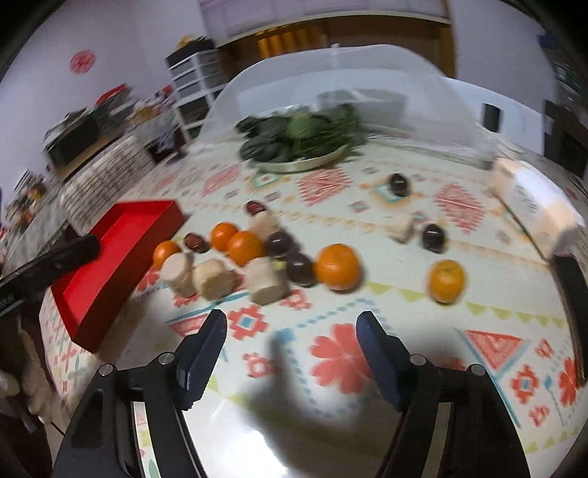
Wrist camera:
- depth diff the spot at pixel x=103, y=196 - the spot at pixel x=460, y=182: 0.327 meters
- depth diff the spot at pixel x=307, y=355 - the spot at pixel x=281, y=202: -0.128 meters
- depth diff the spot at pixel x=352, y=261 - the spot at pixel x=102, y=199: -0.410 meters
